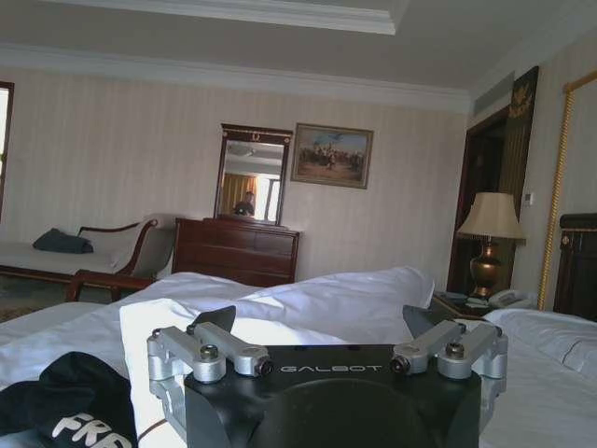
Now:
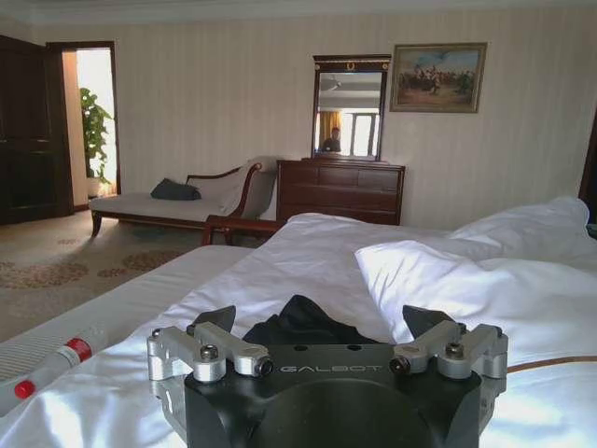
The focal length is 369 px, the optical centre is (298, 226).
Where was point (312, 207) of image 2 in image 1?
[207, 267]
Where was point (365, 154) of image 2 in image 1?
[265, 218]
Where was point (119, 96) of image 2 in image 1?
[13, 137]
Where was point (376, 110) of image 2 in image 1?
[278, 179]
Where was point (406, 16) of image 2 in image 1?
[306, 100]
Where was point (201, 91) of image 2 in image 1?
[105, 144]
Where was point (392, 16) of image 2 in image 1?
[294, 98]
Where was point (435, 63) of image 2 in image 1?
[331, 143]
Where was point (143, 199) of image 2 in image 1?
[22, 249]
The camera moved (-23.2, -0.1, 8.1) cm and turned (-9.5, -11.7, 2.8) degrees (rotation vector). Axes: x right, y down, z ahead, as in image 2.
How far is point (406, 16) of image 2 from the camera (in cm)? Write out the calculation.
In image 1: (306, 100)
Lens distortion: small
Corrected for the turn = (306, 100) rotated by (9.5, 11.7, -2.8) degrees = (378, 20)
Shift in x = 378 − 406 = -28 px
Pixels from centre = 378 − 298 = 80 px
Depth = (focal length × move right − pixels from centre × move ahead) ÷ shift = (369 × (-23.2) − 80 × 8.1) ÷ (-28) = (-8560.8 − 648) ÷ (-28) = -9208.8 ÷ (-28) = 328.9 cm
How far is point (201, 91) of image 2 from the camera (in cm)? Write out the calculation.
In image 1: (105, 144)
Lens distortion: small
Corrected for the turn = (105, 144) rotated by (9.5, 11.7, -2.8) degrees = (181, 94)
Shift in x = 181 − 201 = -20 px
Pixels from centre = 181 − 298 = -117 px
Depth = (focal length × move right − pixels from centre × move ahead) ÷ shift = (369 × (-23.2) − (-117) × 8.1) ÷ (-20) = (-8560.8 − (-947.7)) ÷ (-20) = -7613.1 ÷ (-20) = 380.7 cm
